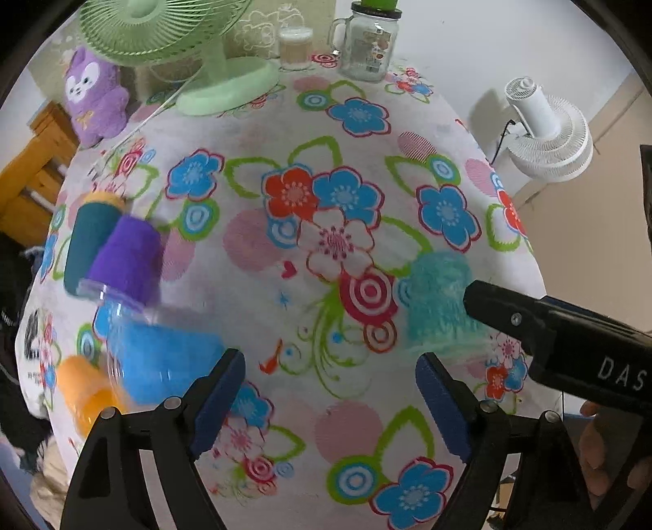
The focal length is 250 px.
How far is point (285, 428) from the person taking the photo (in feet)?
0.60

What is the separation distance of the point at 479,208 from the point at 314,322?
23.5 centimetres

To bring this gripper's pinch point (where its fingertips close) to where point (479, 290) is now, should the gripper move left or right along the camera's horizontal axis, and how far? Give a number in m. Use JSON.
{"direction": "right", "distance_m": 0.073}

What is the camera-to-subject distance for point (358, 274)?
0.22 m

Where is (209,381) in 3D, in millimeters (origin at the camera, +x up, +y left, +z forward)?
(-39, 47, 86)

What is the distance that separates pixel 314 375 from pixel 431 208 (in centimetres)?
20.5

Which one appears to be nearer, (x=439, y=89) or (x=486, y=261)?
(x=486, y=261)

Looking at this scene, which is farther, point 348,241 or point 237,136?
point 237,136

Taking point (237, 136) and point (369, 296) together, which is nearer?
point (369, 296)

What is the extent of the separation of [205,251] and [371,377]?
0.19m

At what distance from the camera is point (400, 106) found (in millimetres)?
294

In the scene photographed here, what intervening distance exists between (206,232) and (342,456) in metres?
0.24

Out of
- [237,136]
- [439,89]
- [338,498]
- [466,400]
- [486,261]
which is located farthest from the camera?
[439,89]

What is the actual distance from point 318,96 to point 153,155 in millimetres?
249

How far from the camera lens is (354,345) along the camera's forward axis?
20.6 cm

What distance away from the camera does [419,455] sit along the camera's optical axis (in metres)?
0.18

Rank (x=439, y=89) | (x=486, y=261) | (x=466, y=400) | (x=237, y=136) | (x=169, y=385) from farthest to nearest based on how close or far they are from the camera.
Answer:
(x=439, y=89)
(x=237, y=136)
(x=486, y=261)
(x=169, y=385)
(x=466, y=400)

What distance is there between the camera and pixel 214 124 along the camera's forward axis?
0.868ft

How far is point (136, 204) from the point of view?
0.23m

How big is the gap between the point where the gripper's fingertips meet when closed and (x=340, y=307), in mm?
85

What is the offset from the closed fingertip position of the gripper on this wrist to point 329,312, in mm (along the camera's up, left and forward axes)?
(11, -2, 81)

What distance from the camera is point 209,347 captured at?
156 millimetres

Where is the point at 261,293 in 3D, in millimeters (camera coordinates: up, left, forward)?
(-8, 58, 212)

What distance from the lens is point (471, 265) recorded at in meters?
0.23

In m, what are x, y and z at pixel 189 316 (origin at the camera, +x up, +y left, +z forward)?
(-0.030, 0.126, 0.202)

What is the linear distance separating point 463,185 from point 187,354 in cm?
33.4

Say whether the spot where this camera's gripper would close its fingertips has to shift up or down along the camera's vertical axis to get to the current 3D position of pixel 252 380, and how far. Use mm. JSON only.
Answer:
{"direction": "down", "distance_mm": 46}
